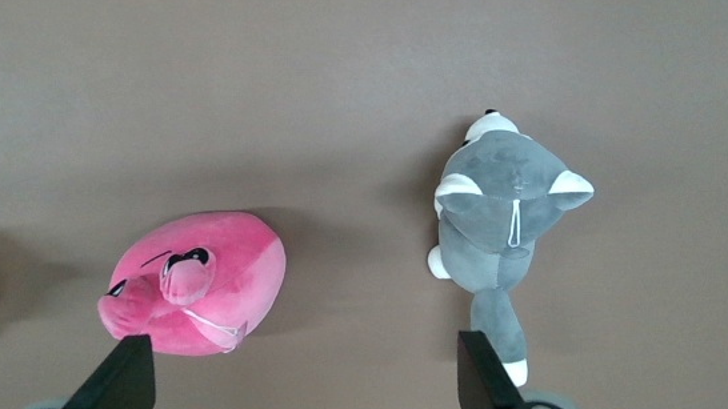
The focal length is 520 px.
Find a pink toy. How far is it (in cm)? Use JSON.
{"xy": [196, 284], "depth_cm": 43.8}
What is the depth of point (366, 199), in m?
0.617
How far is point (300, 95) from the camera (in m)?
0.610
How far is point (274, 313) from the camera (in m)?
0.631
